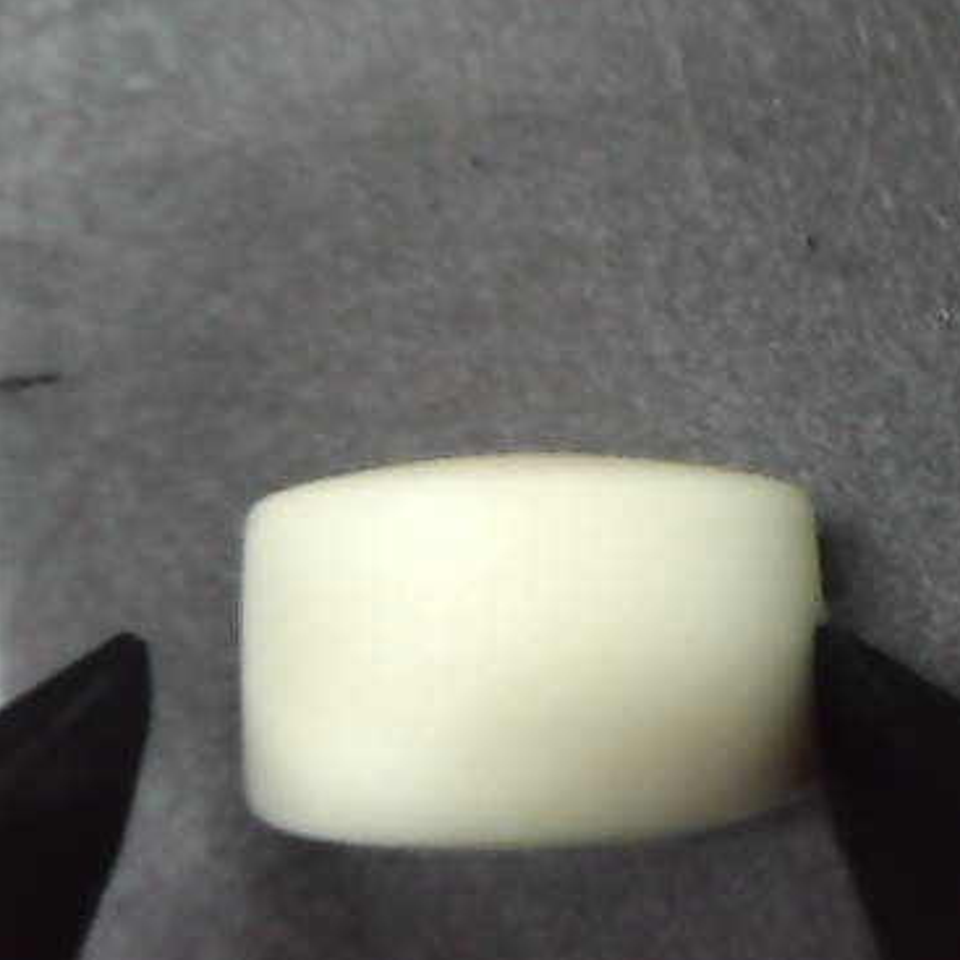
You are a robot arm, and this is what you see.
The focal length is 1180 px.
The camera is separated from the smooth bun near 532,650 by 10.3 centimeters.
The gripper is lined up with the smooth bun near 532,650 once it moves 0.4 centimeters right and 1.3 centimeters up.
